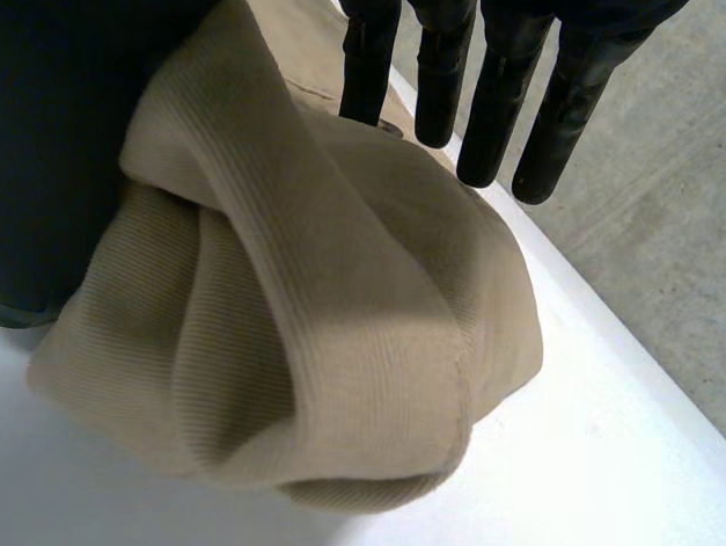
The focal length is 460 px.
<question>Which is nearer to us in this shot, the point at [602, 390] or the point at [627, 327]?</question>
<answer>The point at [602, 390].</answer>
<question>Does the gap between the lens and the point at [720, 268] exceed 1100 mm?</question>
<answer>No.</answer>
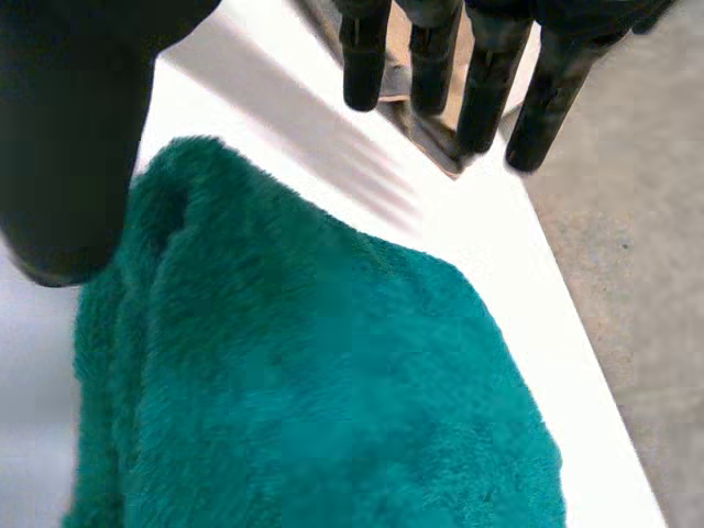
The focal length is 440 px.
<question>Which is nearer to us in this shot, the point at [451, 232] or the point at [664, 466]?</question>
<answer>The point at [451, 232].</answer>
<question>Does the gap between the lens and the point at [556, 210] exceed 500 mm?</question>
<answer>Yes.</answer>
